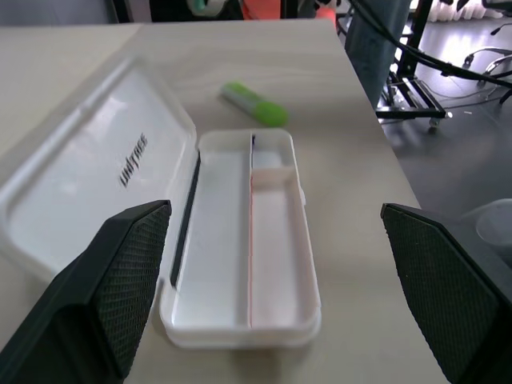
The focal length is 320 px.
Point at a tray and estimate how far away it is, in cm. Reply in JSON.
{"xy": [264, 241], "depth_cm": 21.8}
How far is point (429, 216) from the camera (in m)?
0.08
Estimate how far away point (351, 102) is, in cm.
36.6
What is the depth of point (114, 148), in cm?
18.9
